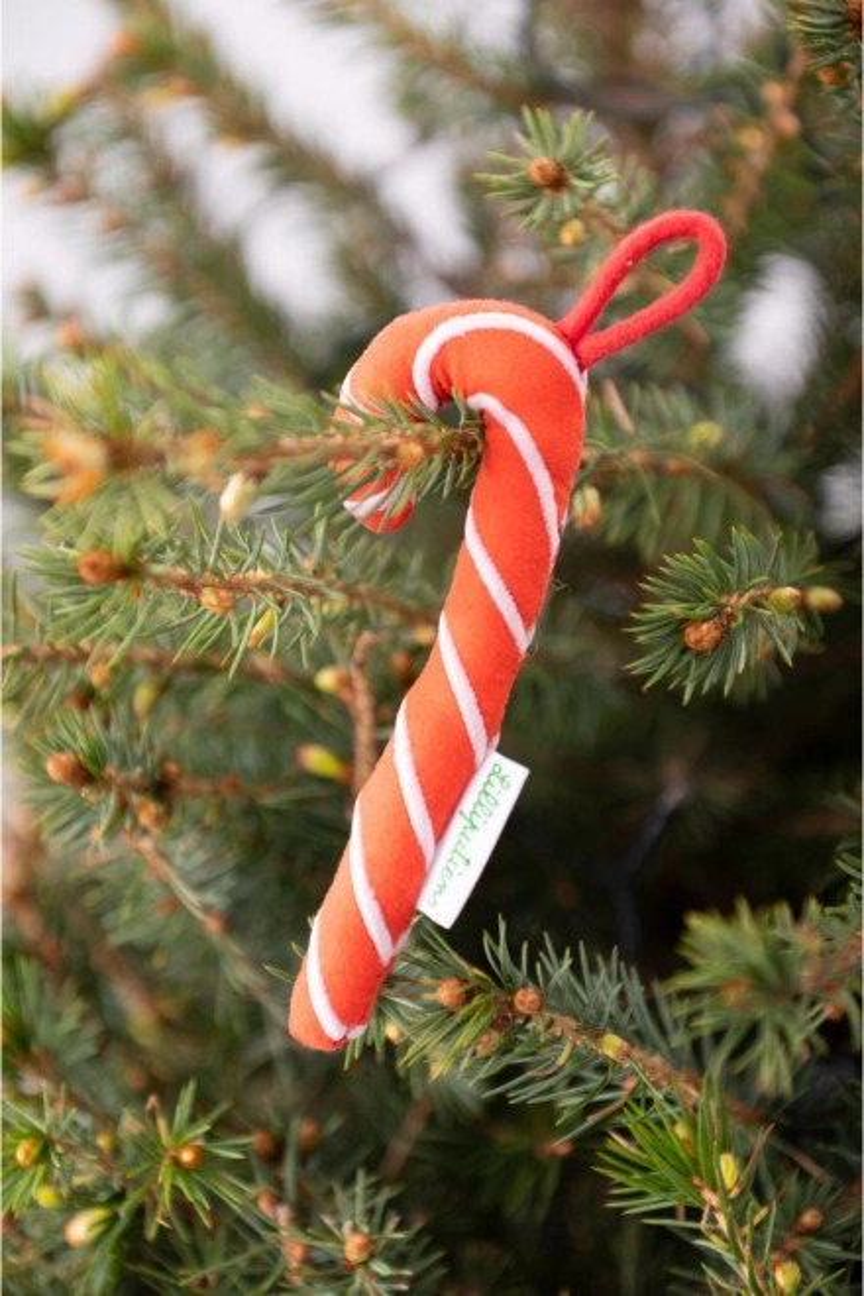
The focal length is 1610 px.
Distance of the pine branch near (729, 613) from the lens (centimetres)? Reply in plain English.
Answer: About 29.6 cm.
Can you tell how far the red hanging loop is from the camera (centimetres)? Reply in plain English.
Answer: Its depth is about 29.3 cm.
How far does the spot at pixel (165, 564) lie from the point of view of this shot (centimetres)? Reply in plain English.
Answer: It's roughly 28.0 cm from the lens.
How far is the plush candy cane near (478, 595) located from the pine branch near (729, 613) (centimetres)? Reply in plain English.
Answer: Just about 4.7 cm.
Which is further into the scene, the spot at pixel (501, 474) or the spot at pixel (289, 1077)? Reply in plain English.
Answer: The more distant is the spot at pixel (289, 1077).
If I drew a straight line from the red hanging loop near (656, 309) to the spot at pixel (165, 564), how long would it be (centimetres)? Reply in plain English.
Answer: Roughly 10.0 cm in a straight line.
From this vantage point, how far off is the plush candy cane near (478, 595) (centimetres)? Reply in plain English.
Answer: Its depth is about 29.0 cm.
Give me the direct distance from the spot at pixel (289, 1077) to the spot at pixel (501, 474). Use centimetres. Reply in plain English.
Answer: approx 16.4 cm
